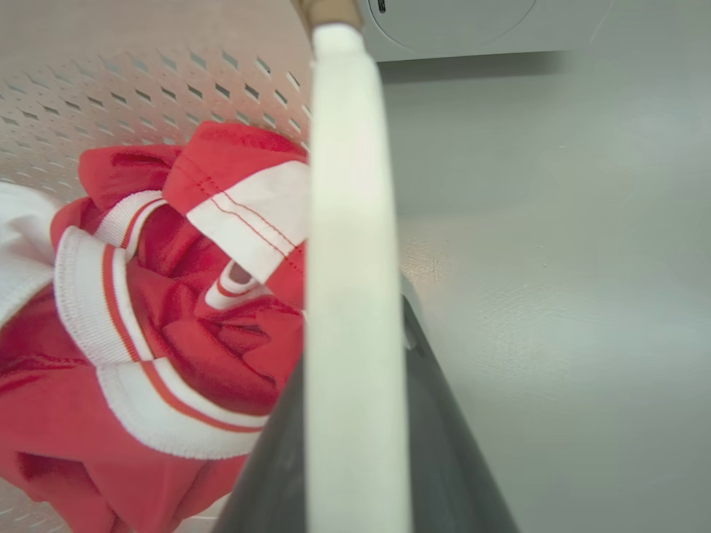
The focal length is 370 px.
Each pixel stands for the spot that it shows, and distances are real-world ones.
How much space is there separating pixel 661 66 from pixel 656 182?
0.074 meters

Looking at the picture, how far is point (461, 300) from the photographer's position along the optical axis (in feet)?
0.675

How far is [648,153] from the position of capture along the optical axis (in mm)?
199

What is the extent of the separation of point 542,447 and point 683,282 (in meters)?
0.119

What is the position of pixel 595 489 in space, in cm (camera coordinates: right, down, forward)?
(12.7, 11.8, 17.3)

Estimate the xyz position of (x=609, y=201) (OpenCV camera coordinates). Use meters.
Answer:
(0.145, -0.037, 0.199)

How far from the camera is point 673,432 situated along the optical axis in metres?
0.171

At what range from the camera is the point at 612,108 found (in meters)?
0.208

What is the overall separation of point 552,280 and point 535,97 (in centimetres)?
11.3

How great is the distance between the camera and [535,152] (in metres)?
0.214

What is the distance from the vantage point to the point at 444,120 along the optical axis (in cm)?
23.1

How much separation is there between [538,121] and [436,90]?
66mm

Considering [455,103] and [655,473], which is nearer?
[655,473]

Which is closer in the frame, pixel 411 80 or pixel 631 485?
pixel 631 485

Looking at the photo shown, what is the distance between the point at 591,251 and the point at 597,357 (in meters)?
0.059

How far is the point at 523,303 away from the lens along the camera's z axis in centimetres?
19.9

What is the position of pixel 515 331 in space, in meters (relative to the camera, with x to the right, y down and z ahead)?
(0.090, 0.036, 0.197)

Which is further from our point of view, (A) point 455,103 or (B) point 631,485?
(A) point 455,103

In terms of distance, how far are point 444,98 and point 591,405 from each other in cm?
20.1

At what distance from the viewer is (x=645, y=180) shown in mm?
197

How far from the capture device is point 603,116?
0.684 feet
